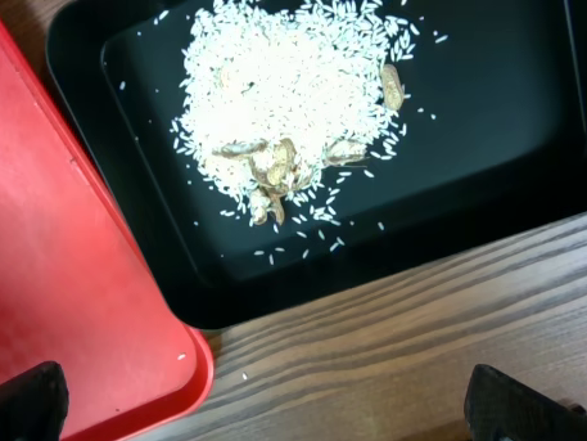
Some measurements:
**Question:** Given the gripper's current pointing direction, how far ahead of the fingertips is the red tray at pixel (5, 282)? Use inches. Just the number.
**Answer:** 6.9

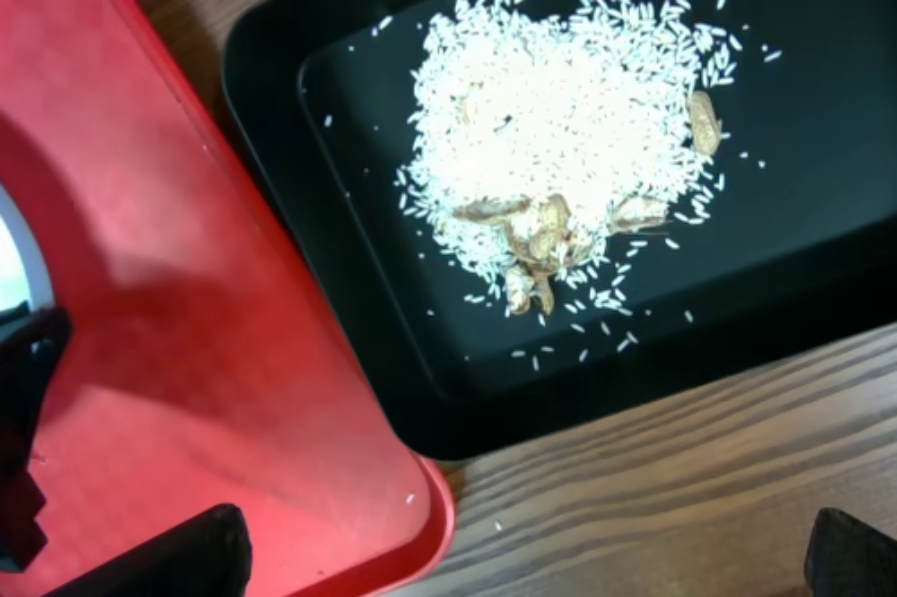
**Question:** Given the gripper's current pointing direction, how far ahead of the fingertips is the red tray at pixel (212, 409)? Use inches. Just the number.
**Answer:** 6.8

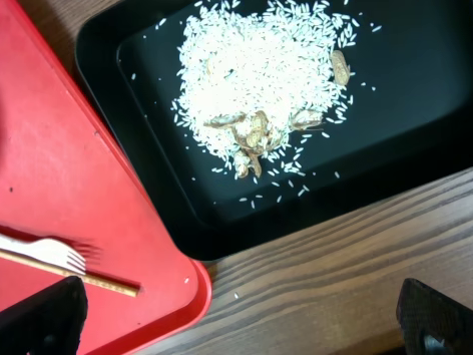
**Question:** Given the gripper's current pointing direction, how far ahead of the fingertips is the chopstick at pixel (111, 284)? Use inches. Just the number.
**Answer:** 6.4

